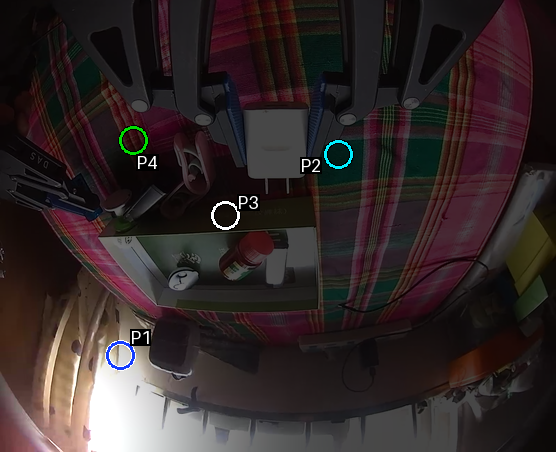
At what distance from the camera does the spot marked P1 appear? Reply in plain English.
Looks like 19.2 in.
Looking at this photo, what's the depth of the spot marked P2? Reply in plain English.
Looks like 6.0 in.
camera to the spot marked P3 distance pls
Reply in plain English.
About 6.8 in.
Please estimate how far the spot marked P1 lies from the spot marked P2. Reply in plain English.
About 35.0 in.
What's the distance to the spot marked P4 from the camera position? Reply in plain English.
5.7 in, roughly.
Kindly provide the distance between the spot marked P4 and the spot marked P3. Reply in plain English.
approx 4.2 in
